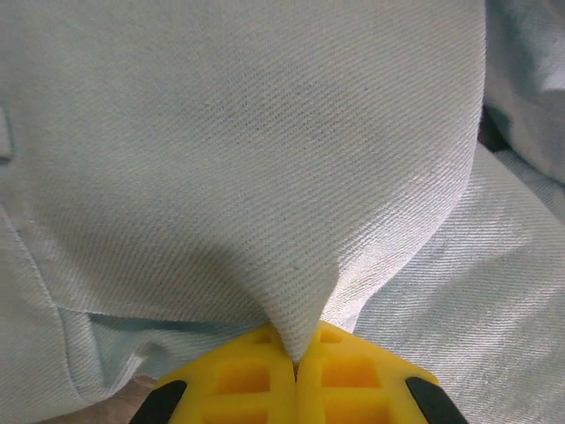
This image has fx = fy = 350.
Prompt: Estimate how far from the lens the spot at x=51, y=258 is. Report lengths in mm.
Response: 89

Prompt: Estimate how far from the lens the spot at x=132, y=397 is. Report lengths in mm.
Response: 143

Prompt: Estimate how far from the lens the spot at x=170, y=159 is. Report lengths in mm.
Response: 84

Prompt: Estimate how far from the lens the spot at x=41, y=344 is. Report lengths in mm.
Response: 94

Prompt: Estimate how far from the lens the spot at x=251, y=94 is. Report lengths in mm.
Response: 86

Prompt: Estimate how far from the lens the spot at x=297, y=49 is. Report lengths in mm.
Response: 87

